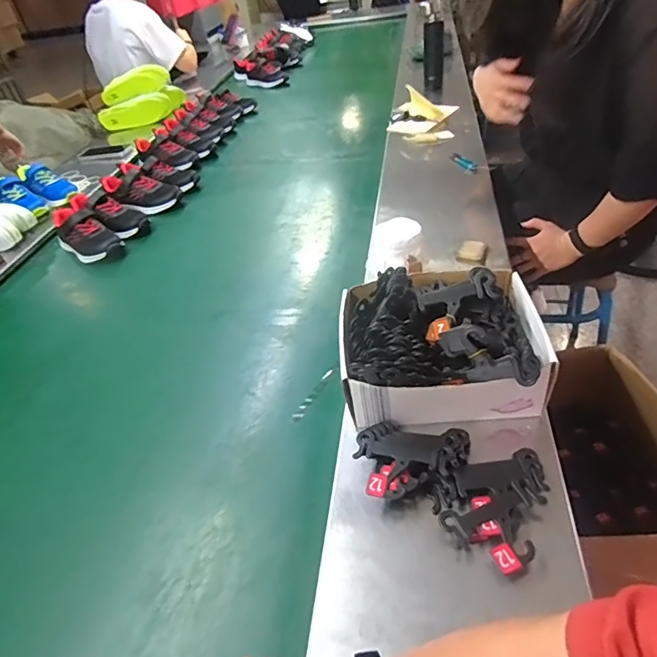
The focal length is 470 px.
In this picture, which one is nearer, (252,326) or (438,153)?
(252,326)

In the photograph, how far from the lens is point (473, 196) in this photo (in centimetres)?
105.2

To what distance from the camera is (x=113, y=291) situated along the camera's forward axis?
906mm

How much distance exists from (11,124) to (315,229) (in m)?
2.121

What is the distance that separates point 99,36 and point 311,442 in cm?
227.7

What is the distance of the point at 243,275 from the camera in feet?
3.078

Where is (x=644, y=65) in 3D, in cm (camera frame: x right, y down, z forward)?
(44.0, -36.7, 65.4)

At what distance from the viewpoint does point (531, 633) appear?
282 millimetres

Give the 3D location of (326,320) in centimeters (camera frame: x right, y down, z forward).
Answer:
(-0.2, -1.2, 74.6)

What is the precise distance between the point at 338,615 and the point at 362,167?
3.462 ft

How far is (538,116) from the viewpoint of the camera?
0.875 m

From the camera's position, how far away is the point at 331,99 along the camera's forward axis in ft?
5.801

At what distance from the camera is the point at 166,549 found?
0.565 metres

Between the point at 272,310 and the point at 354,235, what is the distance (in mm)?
244

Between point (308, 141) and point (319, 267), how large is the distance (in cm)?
70.9

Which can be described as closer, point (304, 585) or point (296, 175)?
point (304, 585)

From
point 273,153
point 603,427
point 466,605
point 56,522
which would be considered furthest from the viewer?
point 273,153

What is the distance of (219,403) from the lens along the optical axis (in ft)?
2.317

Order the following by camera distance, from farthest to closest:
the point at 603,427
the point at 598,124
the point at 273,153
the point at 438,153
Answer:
the point at 273,153 > the point at 438,153 > the point at 603,427 > the point at 598,124

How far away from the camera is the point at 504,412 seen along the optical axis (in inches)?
21.09

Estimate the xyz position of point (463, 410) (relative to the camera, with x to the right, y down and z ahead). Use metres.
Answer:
(0.161, 0.098, 0.559)

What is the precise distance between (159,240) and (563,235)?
86.9 cm

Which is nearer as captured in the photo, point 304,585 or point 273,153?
point 304,585
